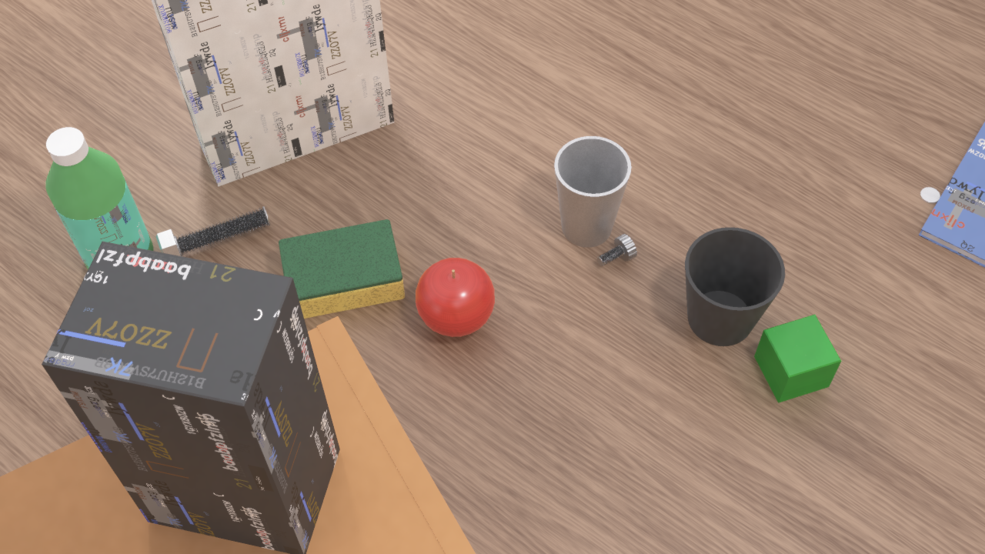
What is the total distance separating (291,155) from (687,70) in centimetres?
41.0

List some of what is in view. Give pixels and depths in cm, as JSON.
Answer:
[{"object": "coin", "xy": [929, 195], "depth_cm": 113.4}, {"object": "box", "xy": [200, 394], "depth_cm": 47.5}]

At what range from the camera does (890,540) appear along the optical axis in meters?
0.952

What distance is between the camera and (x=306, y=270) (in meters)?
1.053

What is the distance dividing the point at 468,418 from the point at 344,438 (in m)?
0.367

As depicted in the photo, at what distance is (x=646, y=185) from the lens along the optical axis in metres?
1.146

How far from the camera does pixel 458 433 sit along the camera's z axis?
1006mm

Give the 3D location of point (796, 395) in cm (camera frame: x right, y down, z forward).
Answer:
(25.8, 10.1, 101.7)

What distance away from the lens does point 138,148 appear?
117.7 cm

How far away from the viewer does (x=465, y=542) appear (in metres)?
0.620

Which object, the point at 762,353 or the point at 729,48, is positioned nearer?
the point at 762,353

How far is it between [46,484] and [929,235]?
2.645 ft

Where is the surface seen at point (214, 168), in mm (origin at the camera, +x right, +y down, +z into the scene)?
(-262, -102, 1127)

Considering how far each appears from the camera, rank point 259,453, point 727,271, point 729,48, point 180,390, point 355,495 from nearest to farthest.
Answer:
point 180,390 < point 259,453 < point 355,495 < point 727,271 < point 729,48

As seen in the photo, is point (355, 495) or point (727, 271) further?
point (727, 271)

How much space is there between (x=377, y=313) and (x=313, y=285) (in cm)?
6.4

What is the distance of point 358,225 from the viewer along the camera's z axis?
107.9 cm

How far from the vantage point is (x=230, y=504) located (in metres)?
0.574
